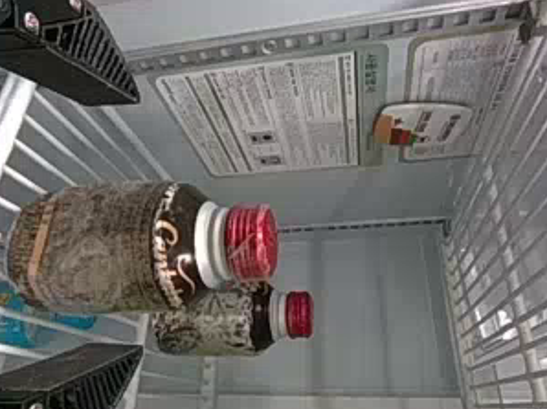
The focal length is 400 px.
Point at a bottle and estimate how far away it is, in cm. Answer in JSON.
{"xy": [129, 246], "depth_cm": 17.9}
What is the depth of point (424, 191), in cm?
40.4
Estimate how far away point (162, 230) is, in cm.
17.8
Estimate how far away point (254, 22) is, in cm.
23.7
